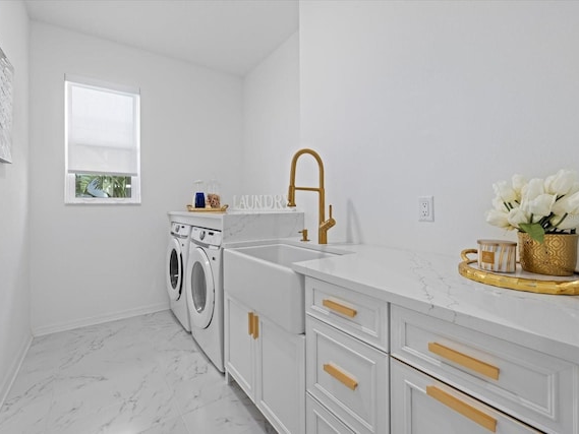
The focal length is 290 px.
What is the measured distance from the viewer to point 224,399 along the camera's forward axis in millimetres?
1608

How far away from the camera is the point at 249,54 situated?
2.95 metres

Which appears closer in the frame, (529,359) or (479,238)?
(529,359)

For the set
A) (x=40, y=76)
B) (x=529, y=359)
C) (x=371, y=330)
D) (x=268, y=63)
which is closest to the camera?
(x=529, y=359)

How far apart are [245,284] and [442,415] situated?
0.93 metres

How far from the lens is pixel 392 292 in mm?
765

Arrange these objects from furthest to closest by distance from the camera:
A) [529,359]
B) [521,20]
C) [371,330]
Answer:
[521,20] → [371,330] → [529,359]

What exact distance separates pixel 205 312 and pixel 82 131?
80.4 inches

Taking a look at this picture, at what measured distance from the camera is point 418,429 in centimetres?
73

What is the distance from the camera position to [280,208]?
2.62 m

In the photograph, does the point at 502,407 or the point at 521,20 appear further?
the point at 521,20

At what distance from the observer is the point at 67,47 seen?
2443mm

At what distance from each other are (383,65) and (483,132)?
0.68 m

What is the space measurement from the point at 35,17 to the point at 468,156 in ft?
10.8

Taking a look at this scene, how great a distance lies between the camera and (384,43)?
1578mm

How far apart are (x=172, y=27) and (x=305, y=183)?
1.82 m

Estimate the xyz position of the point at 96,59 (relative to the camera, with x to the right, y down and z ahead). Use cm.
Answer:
(-177, -144, 257)

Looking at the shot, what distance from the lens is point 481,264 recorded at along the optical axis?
94cm

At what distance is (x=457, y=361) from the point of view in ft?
2.09

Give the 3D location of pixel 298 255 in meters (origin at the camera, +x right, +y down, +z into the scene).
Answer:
(0.06, 0.25, 1.84)

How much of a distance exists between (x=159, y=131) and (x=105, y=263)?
139cm

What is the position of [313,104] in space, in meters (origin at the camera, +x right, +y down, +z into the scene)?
(0.17, -0.81, 2.06)
